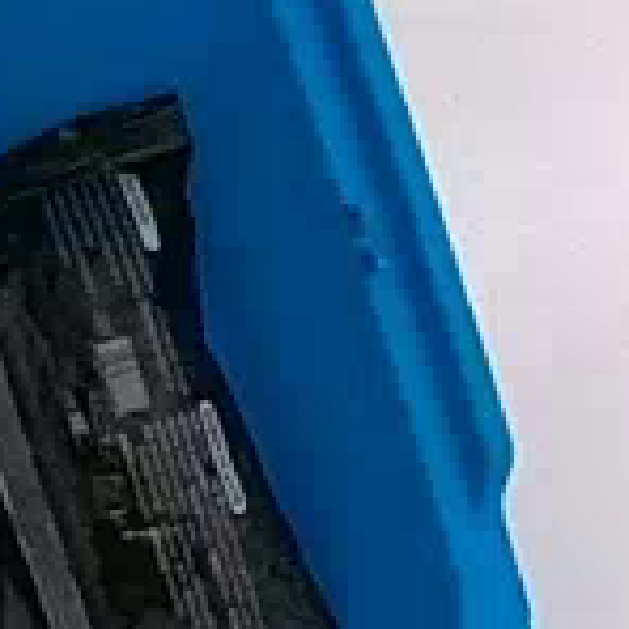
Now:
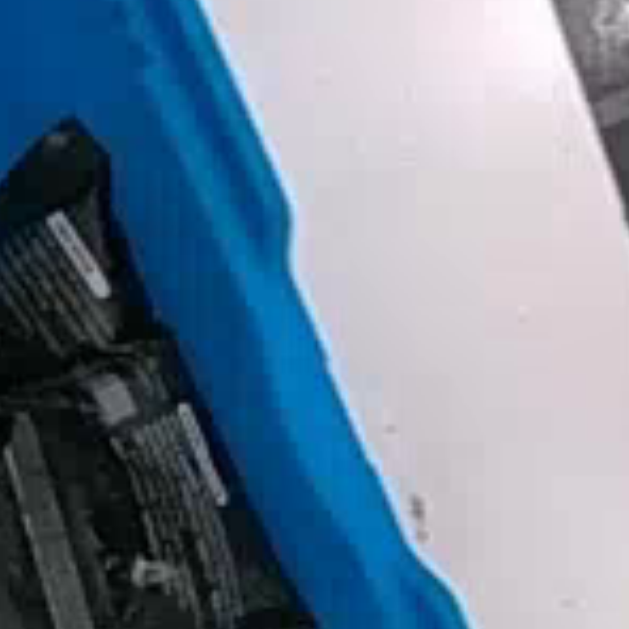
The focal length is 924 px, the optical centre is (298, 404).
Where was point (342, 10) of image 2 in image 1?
[585, 196]
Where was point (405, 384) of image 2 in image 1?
[607, 610]
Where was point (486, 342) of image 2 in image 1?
out of view
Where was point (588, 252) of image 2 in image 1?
out of view
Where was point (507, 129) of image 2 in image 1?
out of view
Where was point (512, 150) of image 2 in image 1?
out of view
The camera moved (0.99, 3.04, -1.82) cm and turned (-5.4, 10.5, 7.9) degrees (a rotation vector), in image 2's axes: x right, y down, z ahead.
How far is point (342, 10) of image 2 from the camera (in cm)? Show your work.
Same point in image 1: (585, 196)
Lens distortion: small
Without the rotation = (585, 196) rotated by (5.4, -10.5, -7.9) degrees = (377, 86)
Shift in y = 86 − 10 = 76 px
Pixels from centre = 86 − 404 = -318 px
Depth = (focal length × move down − pixels from centre × move ahead) / shift = (924 × 3.04 − (-318) × (-1.82)) / 76 = (2808.96 − 578.76) / 76 = 2230.2 / 76 = 29.3 cm
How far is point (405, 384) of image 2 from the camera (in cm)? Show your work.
Same point in image 1: (607, 610)
Lens distortion: small
Without the rotation = (607, 610) rotated by (5.4, -10.5, -7.9) degrees = (443, 483)
Shift in y = 483 − 384 = 99 px
Pixels from centre = 483 − 404 = 79 px
Depth = (focal length × move down − pixels from centre × move ahead) / shift = (924 × 3.04 − 79 × (-1.82)) / 99 = (2808.96 − (-143.78)) / 99 = 2952.74 / 99 = 29.8 cm
